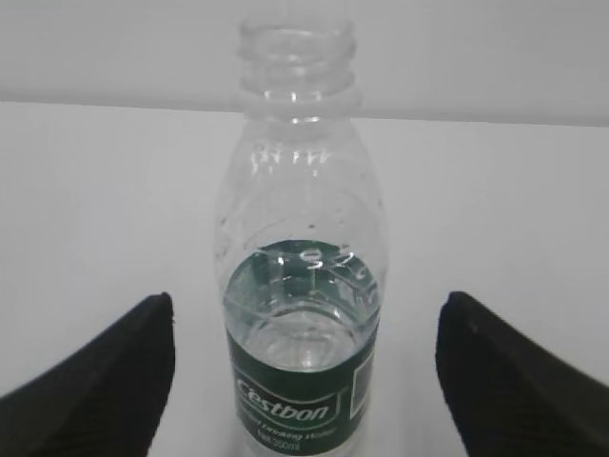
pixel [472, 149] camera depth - 414 mm.
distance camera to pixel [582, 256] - 301 mm.
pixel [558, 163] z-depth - 392 mm.
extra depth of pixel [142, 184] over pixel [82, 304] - 99 mm.
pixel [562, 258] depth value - 300 mm.
